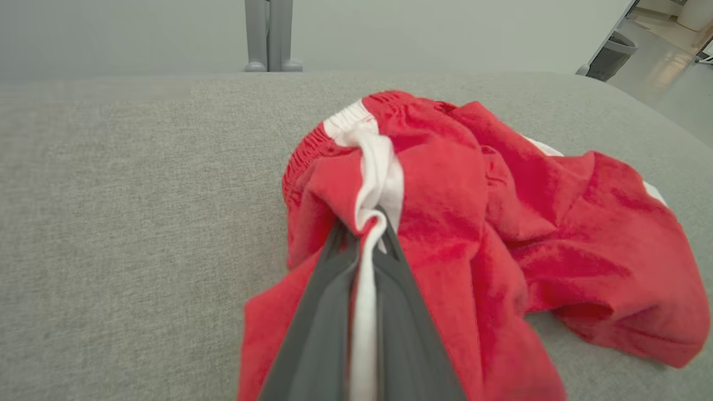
### For this photo, is the spot at pixel <198, 89> or the spot at pixel <679, 243> closer to the camera?
the spot at pixel <679, 243>

### Estimate depth: the spot at pixel <229, 59>.
531 mm

### Which one is deeper in the image, the spot at pixel <519, 174> or the spot at pixel <60, 295>?
the spot at pixel <519, 174>

